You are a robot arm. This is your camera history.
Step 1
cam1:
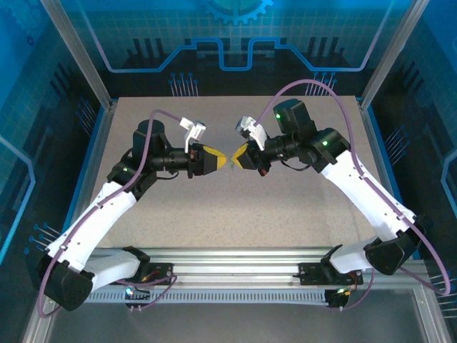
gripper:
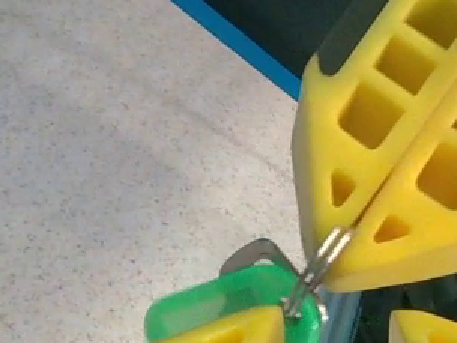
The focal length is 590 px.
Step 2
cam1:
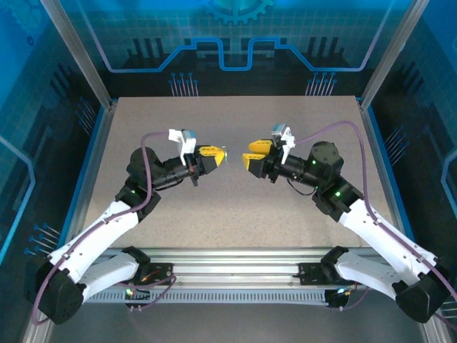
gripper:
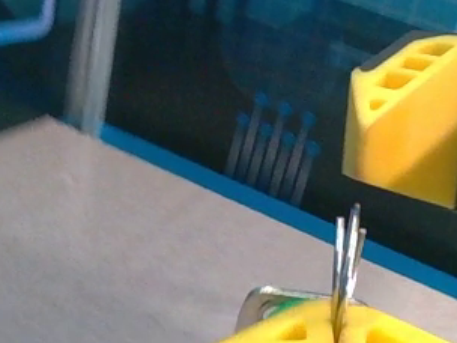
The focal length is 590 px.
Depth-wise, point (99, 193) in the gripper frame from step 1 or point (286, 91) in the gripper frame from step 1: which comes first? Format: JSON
{"estimate": "point (99, 193) in the gripper frame from step 1"}
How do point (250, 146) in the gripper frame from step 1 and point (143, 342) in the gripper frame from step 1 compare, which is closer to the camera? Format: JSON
{"estimate": "point (143, 342) in the gripper frame from step 1"}
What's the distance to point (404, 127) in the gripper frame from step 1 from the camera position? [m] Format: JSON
{"estimate_m": 0.105}
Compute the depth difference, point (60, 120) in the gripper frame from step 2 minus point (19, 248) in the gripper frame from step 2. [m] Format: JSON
{"estimate_m": 0.287}
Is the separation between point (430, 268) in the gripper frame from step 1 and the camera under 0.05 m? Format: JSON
{"estimate": false}
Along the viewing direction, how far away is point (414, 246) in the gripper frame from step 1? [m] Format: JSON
{"estimate_m": 0.103}
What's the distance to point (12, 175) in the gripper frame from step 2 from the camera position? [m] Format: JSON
{"estimate_m": 0.772}
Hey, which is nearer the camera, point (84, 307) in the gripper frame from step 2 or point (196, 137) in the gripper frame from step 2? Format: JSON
{"estimate": "point (84, 307) in the gripper frame from step 2"}
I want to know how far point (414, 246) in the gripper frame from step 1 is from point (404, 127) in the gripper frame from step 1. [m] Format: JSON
{"estimate_m": 0.022}
